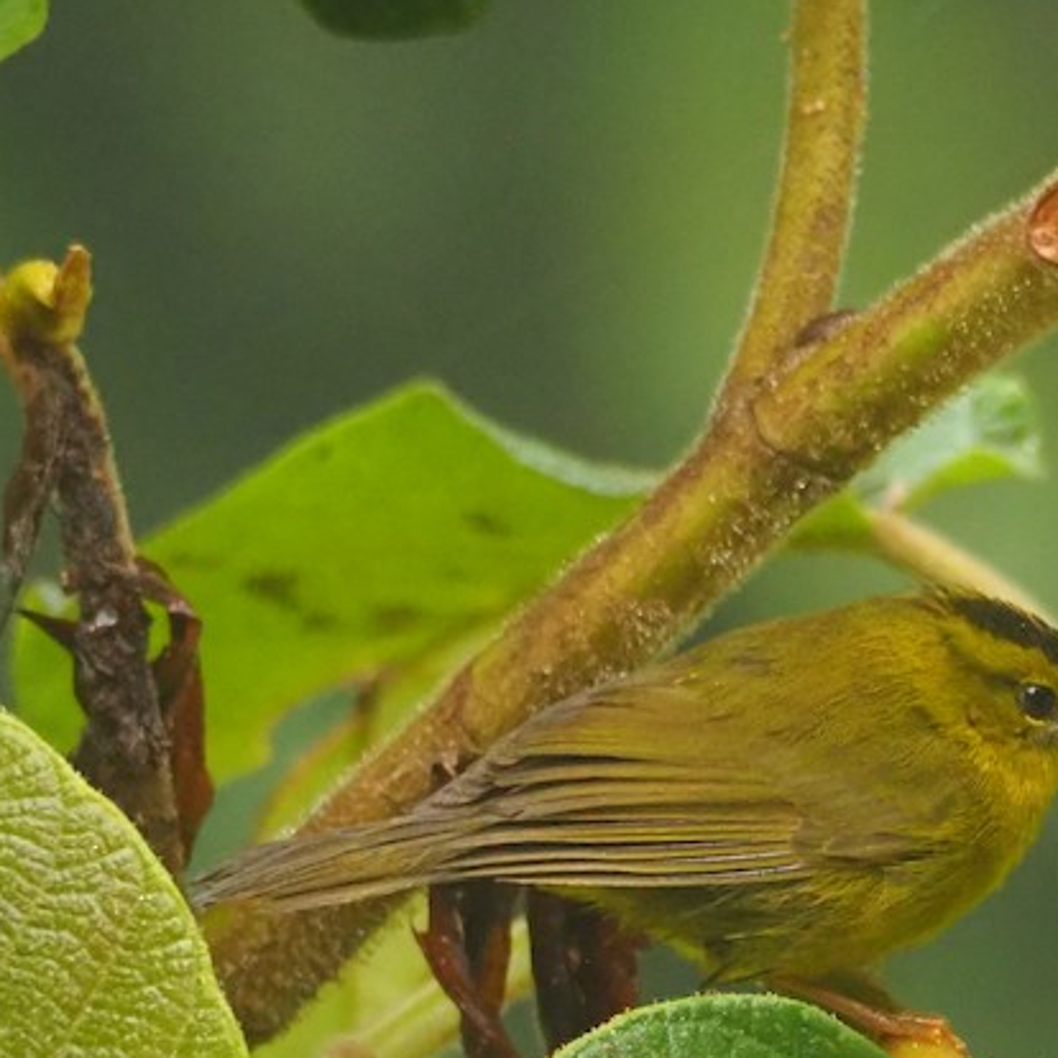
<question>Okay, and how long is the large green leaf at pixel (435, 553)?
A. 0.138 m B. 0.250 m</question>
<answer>A. 0.138 m</answer>
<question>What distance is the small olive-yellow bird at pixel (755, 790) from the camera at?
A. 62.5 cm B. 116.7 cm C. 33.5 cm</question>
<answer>A. 62.5 cm</answer>
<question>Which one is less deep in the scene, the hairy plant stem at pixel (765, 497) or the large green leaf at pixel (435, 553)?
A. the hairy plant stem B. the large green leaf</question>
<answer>A. the hairy plant stem</answer>
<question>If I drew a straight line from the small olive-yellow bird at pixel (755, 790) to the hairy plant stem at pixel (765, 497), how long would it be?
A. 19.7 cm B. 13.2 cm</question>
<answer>B. 13.2 cm</answer>
